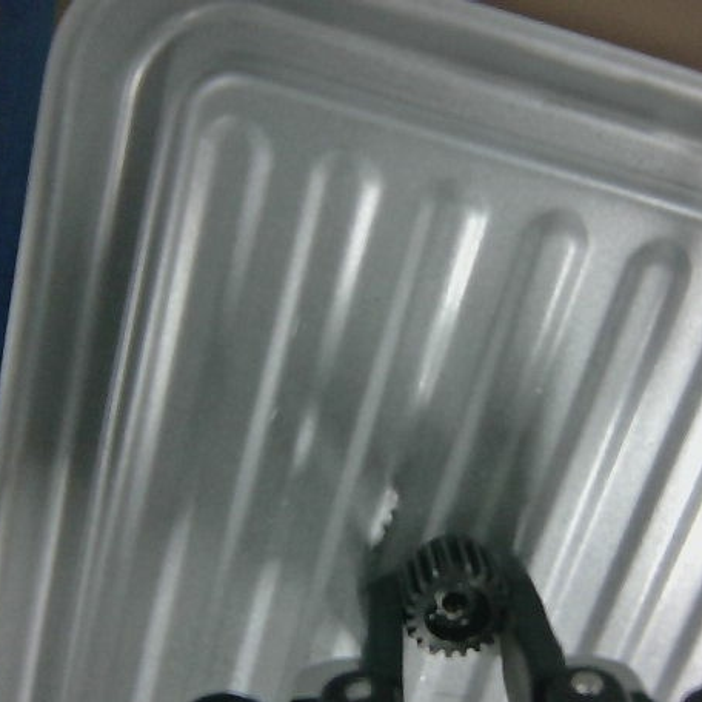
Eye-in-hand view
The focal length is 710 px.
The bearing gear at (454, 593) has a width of 2 cm.
